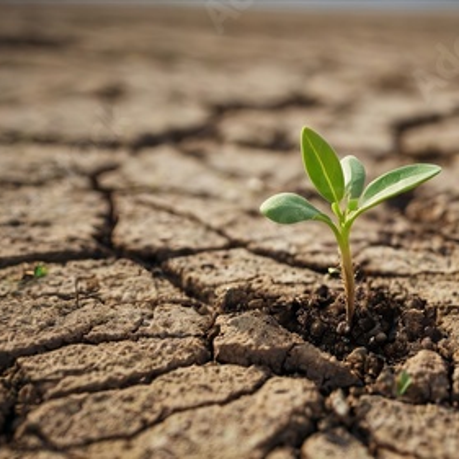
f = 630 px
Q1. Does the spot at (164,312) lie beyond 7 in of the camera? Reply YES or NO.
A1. YES.

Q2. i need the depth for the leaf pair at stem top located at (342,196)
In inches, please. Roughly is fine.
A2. The leaf pair at stem top located at (342,196) is at a depth of 9 in.

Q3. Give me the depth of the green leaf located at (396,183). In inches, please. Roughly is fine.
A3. Relative to the camera, the green leaf located at (396,183) sits at a depth of 8 in.

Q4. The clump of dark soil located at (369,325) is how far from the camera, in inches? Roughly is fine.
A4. Looking through the camera, the clump of dark soil located at (369,325) is about 9 in away.

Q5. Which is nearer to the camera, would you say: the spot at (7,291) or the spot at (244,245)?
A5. Comparing the spot at (7,291) and the spot at (244,245), the smaller distance from the camera belongs to the spot at (7,291).

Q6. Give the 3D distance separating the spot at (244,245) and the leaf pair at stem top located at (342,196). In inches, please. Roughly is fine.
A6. The actual distance between the spot at (244,245) and the leaf pair at stem top located at (342,196) is close to 3 in.

